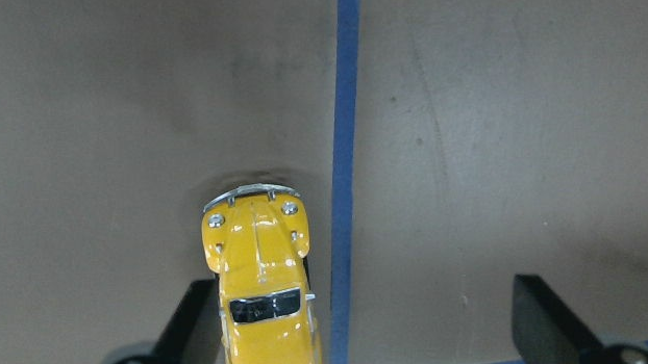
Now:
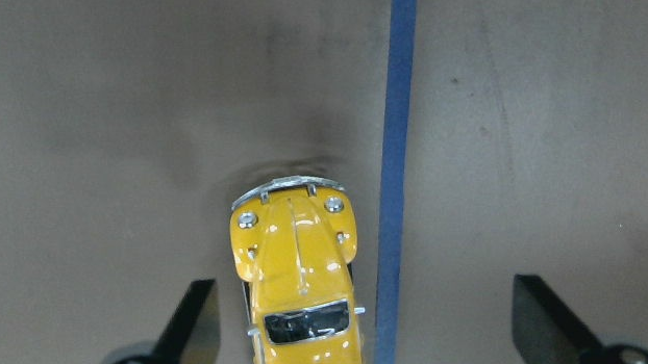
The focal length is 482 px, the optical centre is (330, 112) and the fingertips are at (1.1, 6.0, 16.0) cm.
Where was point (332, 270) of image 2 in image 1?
[287, 263]
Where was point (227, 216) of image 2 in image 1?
[199, 218]
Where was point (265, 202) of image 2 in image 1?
[231, 205]
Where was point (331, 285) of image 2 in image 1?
[286, 275]
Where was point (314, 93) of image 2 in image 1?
[273, 110]
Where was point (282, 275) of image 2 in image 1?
[244, 266]
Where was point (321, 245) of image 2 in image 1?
[278, 242]
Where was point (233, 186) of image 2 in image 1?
[205, 192]
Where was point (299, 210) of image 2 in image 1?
[260, 213]
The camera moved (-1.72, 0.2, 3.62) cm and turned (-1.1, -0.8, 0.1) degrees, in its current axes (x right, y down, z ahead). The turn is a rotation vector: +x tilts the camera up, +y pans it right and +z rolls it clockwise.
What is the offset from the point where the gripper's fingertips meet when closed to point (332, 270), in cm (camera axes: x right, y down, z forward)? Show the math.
In image 1: (287, 263)
Lens distortion: small
With the camera's turn undone = (287, 263) rotated by (1.1, 0.8, -0.1) degrees = (294, 253)
Parallax in x = 294 - 332 = -38 px
Pixels from centre = 294 - 330 = -36 px
Depth = (focal length * move right - pixels from centre * move ahead) / parallax = (482 * (-1.72) - (-36) * 3.62) / (-38) = (-829.04 - (-130.32)) / (-38) = -698.72 / (-38) = 18.4 cm
Right of the camera = (x - centre x) * depth / focal length = (332 - 330) * 18.4 / 482 = 0.1 cm
Down from the camera = (y - centre y) * depth / focal length = (270 - 112) * 18.4 / 482 = 6.0 cm
Offset = (right, down, depth) - fingertips = (0.1, 6.0, 18.4) - (1.1, 6.0, 16.0) = (-1.0, 0.0, 2.4) cm
Between the fingers? no
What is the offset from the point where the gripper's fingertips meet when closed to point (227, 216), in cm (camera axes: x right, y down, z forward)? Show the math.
In image 1: (199, 218)
Lens distortion: small
With the camera's turn undone = (199, 218) rotated by (1.1, 0.8, -0.1) degrees = (207, 208)
Parallax in x = 207 - 227 = -20 px
Pixels from centre = 207 - 330 = -123 px
Depth = (focal length * move right - pixels from centre * move ahead) / parallax = (482 * (-1.72) - (-123) * 3.62) / (-20) = (-829.04 - (-445.26)) / (-20) = -383.78 / (-20) = 19.2 cm
Right of the camera = (x - centre x) * depth / focal length = (227 - 330) * 19.2 / 482 = -4.1 cm
Down from the camera = (y - centre y) * depth / focal length = (216 - 112) * 19.2 / 482 = 4.1 cm
Offset = (right, down, depth) - fingertips = (-4.1, 4.1, 19.2) - (1.1, 6.0, 16.0) = (-5.2, -1.9, 3.2) cm
Between the fingers? no
